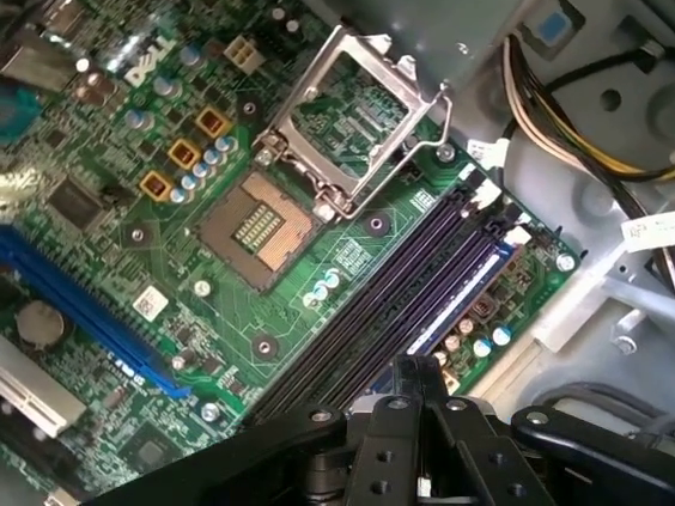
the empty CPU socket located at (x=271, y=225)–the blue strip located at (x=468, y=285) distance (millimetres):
89
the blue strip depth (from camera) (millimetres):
191
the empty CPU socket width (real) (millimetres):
41
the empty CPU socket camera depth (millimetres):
209
